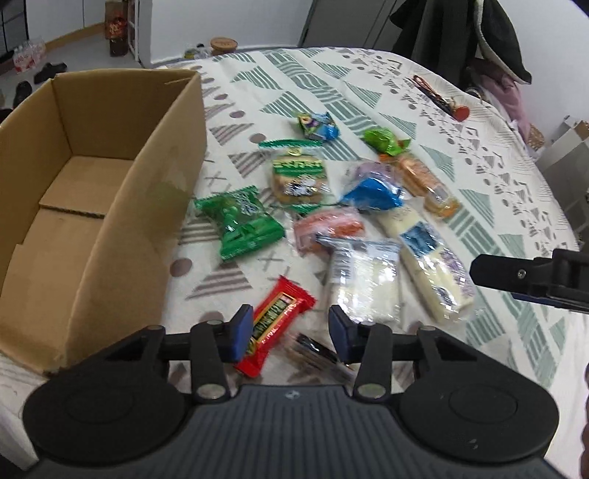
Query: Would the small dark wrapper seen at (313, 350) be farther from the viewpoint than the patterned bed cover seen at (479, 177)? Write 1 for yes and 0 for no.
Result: 0
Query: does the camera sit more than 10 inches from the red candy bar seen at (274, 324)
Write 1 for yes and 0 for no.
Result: 0
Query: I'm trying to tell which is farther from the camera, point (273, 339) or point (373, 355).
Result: point (273, 339)
